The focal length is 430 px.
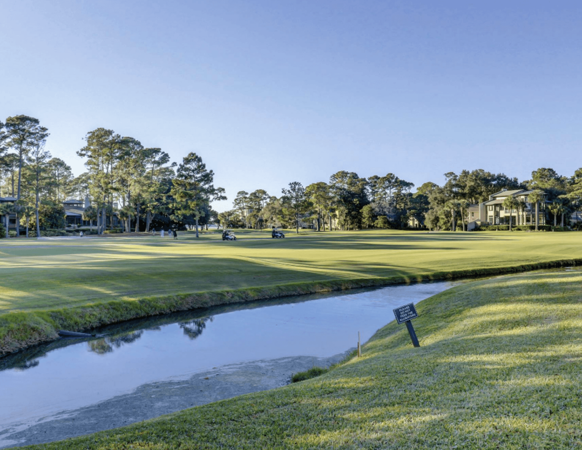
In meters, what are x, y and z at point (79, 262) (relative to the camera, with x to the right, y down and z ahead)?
(-13.71, 2.40, 28.00)

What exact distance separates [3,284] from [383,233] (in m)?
67.3

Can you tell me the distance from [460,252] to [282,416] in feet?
129

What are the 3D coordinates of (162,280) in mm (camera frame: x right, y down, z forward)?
(-7061, 3046, 23641)

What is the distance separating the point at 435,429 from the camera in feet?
16.2

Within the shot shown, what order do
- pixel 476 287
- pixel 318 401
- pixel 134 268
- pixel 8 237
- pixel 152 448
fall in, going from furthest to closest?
pixel 8 237 → pixel 134 268 → pixel 476 287 → pixel 318 401 → pixel 152 448

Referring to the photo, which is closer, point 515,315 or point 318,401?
point 318,401

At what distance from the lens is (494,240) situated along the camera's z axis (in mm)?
59000

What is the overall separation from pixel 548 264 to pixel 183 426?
37.0 meters

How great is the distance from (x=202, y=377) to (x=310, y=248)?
35.4 m

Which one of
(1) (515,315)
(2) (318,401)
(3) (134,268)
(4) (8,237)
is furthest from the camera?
(4) (8,237)

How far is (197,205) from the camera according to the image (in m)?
70.5

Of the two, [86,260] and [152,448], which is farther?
[86,260]

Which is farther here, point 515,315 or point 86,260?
point 86,260

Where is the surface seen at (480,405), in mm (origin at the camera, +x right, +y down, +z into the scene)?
(2375, 2265, 5410)

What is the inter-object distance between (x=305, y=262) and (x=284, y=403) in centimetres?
2761

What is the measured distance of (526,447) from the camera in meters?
4.30

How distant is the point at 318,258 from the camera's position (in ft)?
121

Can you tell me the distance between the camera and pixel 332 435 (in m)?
5.13

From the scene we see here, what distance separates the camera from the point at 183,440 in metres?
5.50

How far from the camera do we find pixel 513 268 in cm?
3306

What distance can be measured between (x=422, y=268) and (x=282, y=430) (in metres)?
29.1

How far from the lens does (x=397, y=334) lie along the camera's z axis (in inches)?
535
